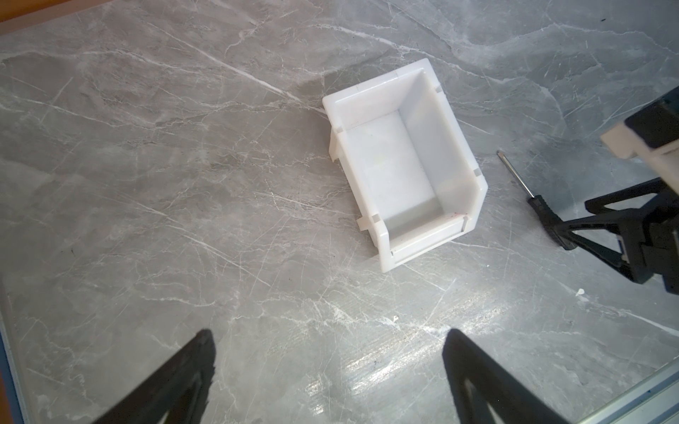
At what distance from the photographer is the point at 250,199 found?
29.8 cm

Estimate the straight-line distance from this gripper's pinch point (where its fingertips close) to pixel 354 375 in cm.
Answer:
22.8

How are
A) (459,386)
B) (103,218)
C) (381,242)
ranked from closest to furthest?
(459,386) < (381,242) < (103,218)

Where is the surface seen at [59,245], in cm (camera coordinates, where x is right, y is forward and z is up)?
(-32.3, 27.9, -4.1)

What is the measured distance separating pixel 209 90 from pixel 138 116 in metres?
0.094

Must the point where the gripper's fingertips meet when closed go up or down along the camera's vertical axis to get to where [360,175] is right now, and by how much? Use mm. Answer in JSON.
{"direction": "up", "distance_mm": 82}

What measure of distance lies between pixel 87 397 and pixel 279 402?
8.28 inches

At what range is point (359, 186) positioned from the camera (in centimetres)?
23.7

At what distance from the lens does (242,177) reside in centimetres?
30.1

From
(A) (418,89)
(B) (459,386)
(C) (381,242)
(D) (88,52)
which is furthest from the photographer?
(D) (88,52)

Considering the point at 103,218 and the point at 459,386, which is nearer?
the point at 459,386

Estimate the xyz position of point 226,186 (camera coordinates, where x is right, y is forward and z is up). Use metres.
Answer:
(-0.135, 0.299, 0.026)

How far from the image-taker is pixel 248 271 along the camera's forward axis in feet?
0.943

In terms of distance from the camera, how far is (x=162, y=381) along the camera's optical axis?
6.7 centimetres

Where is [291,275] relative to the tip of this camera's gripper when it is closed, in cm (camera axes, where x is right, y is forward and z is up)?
(-5.2, 19.4, -2.6)

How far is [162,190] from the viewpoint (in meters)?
0.294

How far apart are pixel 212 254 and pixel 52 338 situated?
19.1 cm

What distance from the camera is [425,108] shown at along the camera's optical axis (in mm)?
271

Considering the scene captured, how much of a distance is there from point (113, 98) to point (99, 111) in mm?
24

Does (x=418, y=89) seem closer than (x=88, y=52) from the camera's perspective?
Yes

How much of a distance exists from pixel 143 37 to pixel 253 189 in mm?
245

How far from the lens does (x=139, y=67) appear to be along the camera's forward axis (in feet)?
1.022

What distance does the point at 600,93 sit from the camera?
0.342 meters

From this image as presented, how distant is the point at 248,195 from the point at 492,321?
33.8 centimetres

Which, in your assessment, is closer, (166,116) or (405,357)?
(405,357)

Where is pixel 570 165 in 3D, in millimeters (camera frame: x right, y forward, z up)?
(324, 325, 55)

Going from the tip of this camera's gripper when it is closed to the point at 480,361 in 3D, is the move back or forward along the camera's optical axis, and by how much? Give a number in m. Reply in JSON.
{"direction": "back", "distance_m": 0.019}
